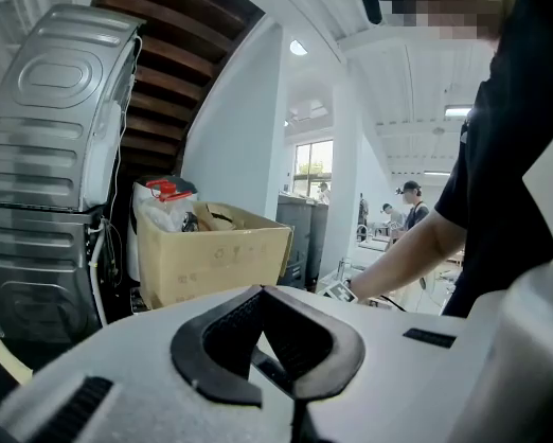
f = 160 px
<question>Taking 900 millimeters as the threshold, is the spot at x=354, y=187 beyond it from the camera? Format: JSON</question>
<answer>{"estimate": true}</answer>
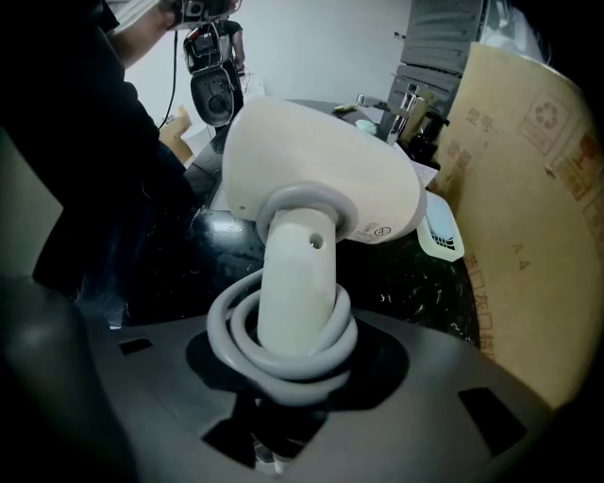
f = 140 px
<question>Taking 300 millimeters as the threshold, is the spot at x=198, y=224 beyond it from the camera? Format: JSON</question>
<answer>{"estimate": false}</answer>
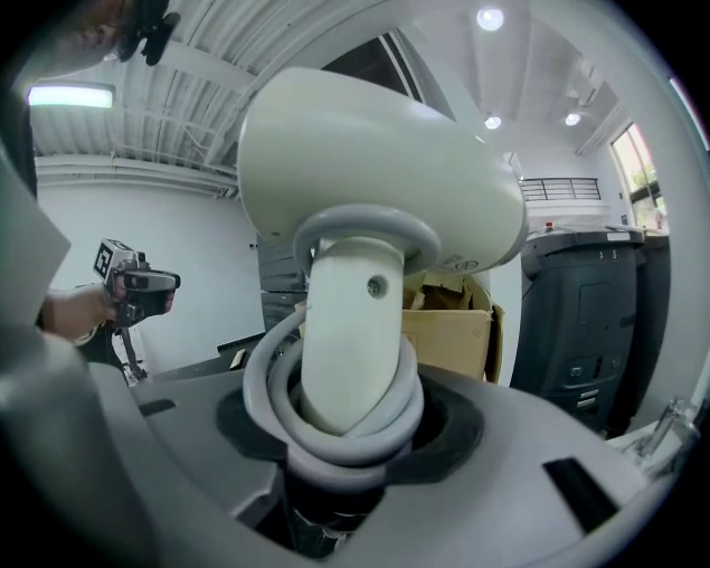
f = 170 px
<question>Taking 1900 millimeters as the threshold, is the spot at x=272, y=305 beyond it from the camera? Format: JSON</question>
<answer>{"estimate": false}</answer>
